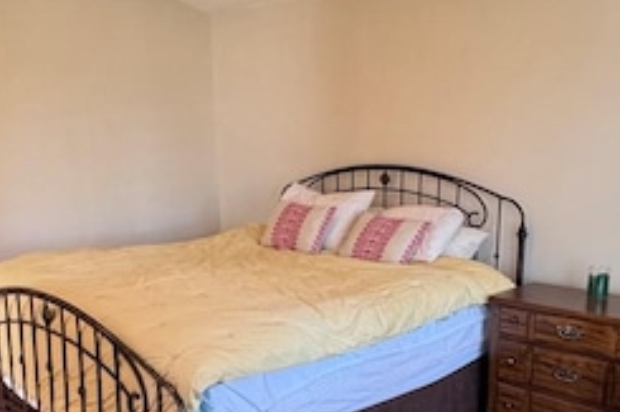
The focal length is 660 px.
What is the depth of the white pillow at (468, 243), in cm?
368.8
